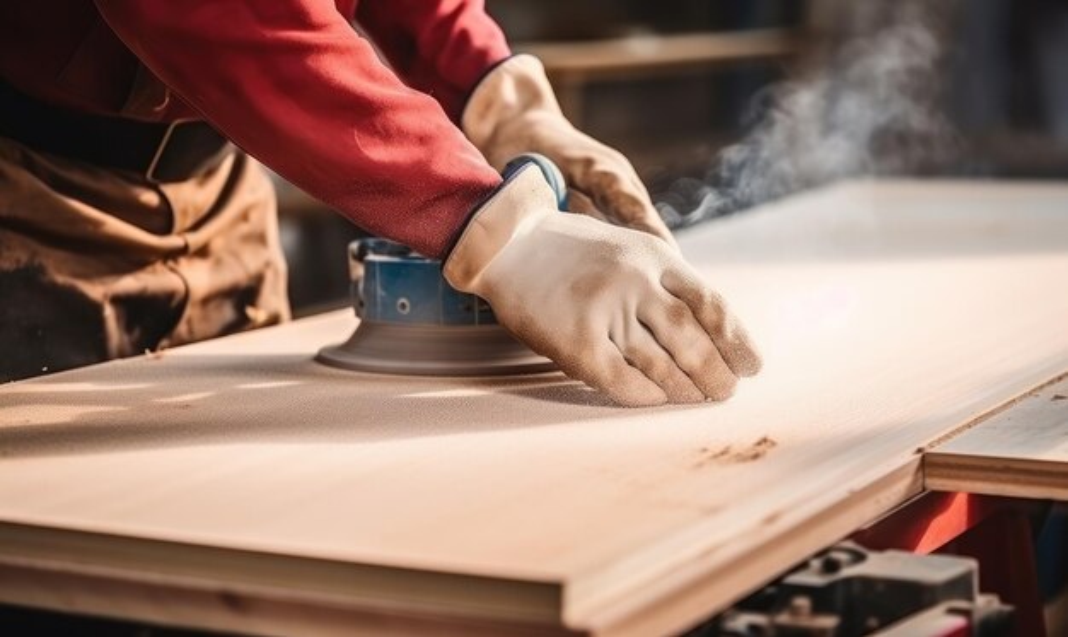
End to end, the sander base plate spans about 0.5 feet.
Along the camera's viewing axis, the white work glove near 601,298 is 5.9 feet out.
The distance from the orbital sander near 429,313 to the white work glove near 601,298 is 0.7 feet.
